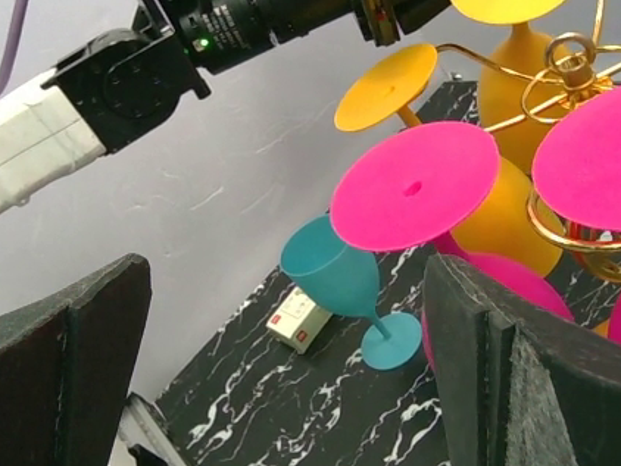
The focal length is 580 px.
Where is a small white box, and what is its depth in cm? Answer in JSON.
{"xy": [297, 319], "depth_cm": 70.6}
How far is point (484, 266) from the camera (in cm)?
29.2
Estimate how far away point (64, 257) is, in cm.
73.8
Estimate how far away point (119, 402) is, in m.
0.124
